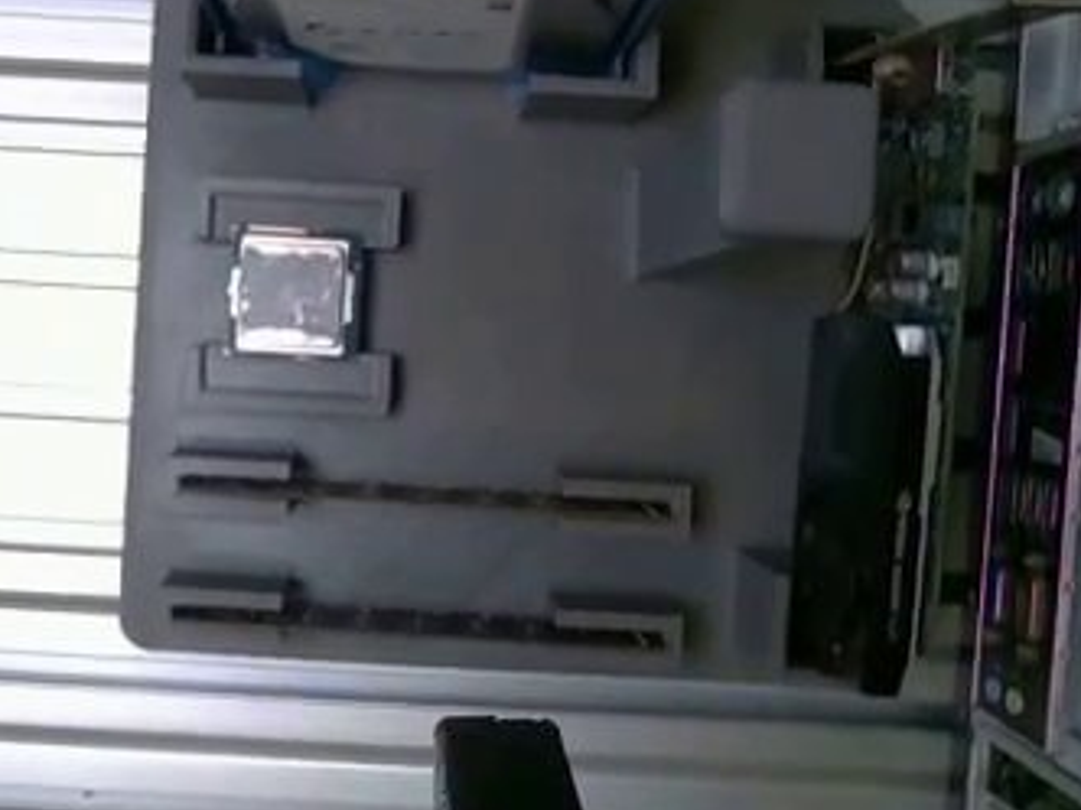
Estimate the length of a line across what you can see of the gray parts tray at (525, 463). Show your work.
Real size ≈ 16.6 cm
Opposite edges: (463, 665), (503, 88)
Size in the image = √((503 − 463)² + (665 − 88)²) = 578 px
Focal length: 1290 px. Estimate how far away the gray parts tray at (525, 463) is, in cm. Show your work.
Distance = focal length × real size ÷ size in the image = 1290 × 16.6 ÷ 578 = 37.0 cm
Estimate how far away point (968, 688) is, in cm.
37.9
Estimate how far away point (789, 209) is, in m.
0.234
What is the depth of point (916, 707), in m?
0.379
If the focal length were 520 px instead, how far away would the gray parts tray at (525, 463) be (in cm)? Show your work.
Distance = focal length × real size ÷ size in the image = 520 × 16.6 ÷ 578 = 14.9 cm
